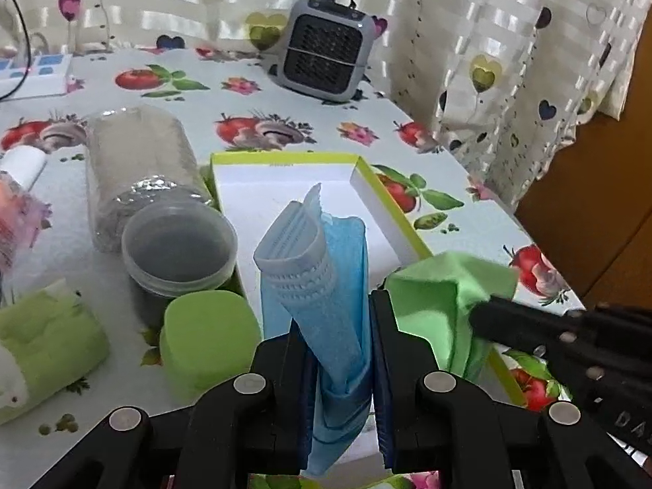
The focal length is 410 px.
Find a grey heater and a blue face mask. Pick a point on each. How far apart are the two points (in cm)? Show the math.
Grey heater: at (330, 54), depth ≈ 52.0 cm
Blue face mask: at (318, 271), depth ≈ 7.9 cm
Difference in the image plane ≈ 20.6 cm
Depth difference = 52.0 - 7.9 = 44.1 cm
Total distance = sqrt(difference in the image plane^2 + depth difference^2) = sqrt(20.6^2 + 44.1^2) = 48.7 cm
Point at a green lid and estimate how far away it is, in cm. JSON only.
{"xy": [207, 332], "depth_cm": 18.3}
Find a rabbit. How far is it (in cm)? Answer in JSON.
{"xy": [22, 357], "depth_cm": 15.9}
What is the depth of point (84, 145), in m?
0.344
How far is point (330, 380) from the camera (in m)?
0.093
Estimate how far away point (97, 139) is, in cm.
27.9
